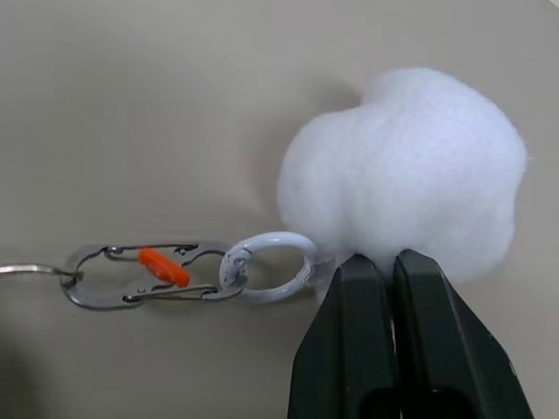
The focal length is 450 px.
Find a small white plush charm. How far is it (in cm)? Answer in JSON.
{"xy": [416, 169], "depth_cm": 8.9}
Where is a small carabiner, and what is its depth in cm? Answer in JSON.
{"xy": [157, 283], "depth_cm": 10.0}
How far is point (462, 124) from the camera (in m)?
0.10
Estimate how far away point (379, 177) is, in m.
0.09
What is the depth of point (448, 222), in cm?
9.6
